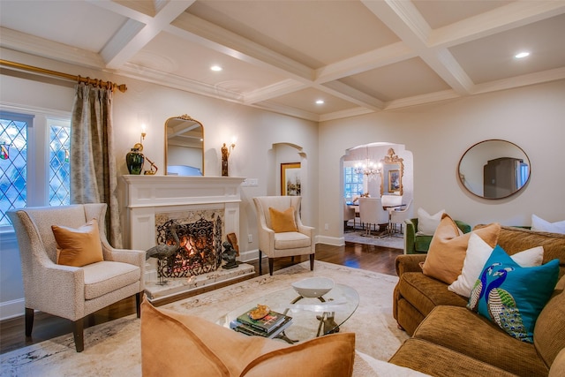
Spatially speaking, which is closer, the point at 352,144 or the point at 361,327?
the point at 361,327

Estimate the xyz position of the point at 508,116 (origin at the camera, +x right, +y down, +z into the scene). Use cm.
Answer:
(301, -97, 389)

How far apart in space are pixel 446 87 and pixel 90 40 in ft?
14.3

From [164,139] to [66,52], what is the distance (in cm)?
126

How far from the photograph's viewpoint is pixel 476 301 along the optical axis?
1.71 metres

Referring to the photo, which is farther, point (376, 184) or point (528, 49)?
point (376, 184)

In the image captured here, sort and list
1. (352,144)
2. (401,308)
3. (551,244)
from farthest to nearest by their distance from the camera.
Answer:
(352,144), (401,308), (551,244)

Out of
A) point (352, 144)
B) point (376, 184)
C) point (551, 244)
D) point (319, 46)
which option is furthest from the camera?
point (376, 184)

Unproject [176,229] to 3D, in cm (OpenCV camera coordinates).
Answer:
(-134, 52, 367)

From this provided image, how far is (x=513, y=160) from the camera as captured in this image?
3861 millimetres

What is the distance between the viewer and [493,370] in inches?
47.8

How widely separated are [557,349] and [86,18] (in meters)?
3.67

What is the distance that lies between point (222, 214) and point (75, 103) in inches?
83.4

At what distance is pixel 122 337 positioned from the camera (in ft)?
7.64

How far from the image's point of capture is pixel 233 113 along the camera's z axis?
4.44 meters

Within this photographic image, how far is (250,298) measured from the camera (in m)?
3.07

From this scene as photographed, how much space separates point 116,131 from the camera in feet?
10.8

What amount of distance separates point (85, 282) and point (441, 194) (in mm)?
4583

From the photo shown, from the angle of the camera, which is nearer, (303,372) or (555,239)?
(303,372)

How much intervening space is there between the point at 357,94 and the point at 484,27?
1987 mm

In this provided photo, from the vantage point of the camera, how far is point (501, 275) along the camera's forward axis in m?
1.59

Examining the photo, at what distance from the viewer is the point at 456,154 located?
4332 millimetres

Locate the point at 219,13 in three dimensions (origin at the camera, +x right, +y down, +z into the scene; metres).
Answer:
(-0.51, -1.41, 2.36)
